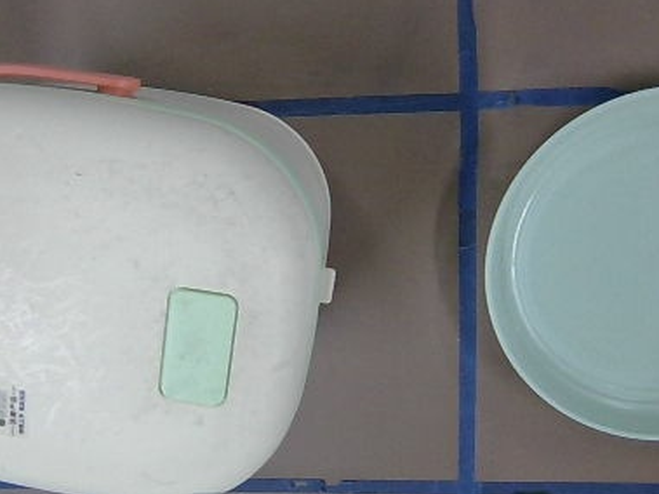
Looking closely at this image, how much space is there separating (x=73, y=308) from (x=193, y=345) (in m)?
0.047

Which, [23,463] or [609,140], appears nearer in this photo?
[23,463]

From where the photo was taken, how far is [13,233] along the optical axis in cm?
29.4

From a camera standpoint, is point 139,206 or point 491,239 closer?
point 139,206

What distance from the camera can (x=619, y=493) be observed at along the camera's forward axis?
0.499 meters

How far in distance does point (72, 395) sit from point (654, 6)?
353mm

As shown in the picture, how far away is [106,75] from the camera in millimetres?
326

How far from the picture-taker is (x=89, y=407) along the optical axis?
0.307m

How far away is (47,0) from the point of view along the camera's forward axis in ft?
1.497

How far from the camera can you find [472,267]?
0.473 m

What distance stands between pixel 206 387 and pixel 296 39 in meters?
0.227

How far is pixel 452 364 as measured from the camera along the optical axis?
1.602ft

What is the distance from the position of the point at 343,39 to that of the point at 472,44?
0.234 ft

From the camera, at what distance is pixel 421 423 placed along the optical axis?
49.9 cm

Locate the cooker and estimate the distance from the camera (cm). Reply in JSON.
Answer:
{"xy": [89, 298], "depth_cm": 29.6}

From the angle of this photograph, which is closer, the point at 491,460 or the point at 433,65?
the point at 433,65

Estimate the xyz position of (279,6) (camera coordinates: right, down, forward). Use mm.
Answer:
(-28, -135, 447)

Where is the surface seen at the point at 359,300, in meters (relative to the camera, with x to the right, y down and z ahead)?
(0.018, 0.032, 0.484)
